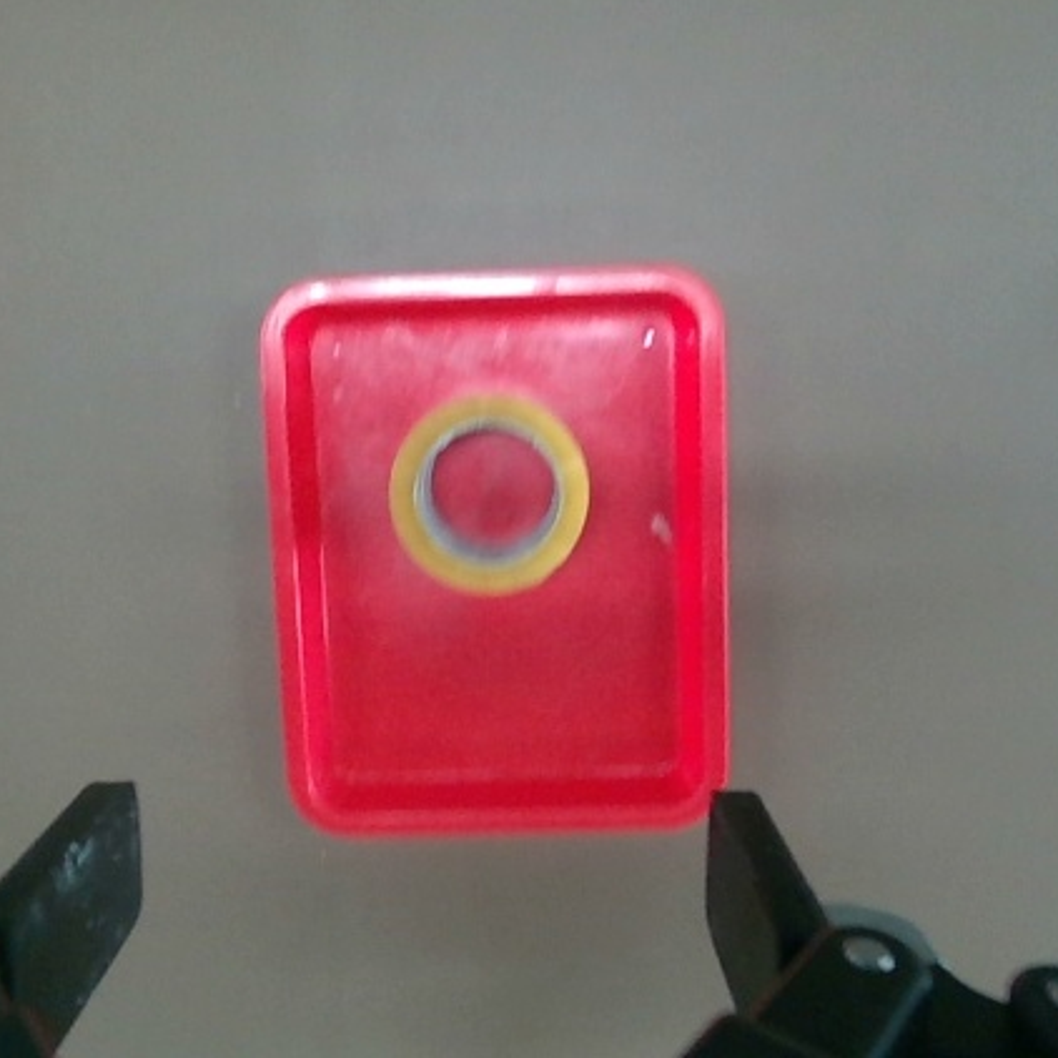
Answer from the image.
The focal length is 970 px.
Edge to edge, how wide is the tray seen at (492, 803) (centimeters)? About 27 centimeters, judging by the image.
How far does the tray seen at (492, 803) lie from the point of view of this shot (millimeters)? It's 598 millimeters away.
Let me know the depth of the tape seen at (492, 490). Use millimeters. It's about 591 millimeters away.
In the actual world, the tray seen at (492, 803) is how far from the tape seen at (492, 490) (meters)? Approximately 0.19 meters.
